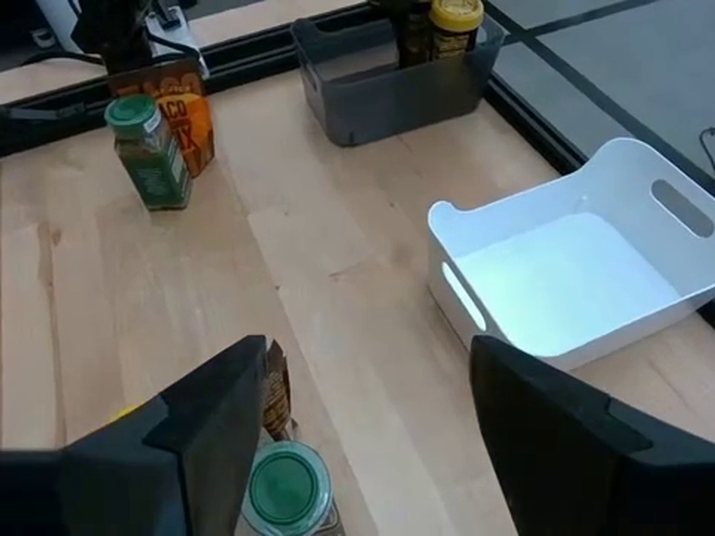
> Check: the white tray seen at (577, 265) lies to the left of the end effector? Reply YES or NO.
NO
> Could you tell me how far to the left or right the green-lid jar seen at (288, 498) is from the fingers (m)? No need to be exact.
0.03 metres left
> How far does the green-lid jar seen at (288, 498) lie from the point of view of this shot (m)? No need to be exact.
Around 0.23 metres
> With respect to the gripper, is the green-lidded jar seen at (146, 143) located on the left or on the right?
Left
> I want to know how far the white tray seen at (577, 265) is from the camera. (in m) No need to be exact.
Around 0.41 metres
> in my own camera frame should I move up or down so I'm pointing straight at the green-lidded jar seen at (146, 143)
Up
> I'd like to know the vertical offset, gripper frame, from my fingers' line to the green-lid jar seen at (288, 498). (in m) No need to be exact.
0.12 metres down
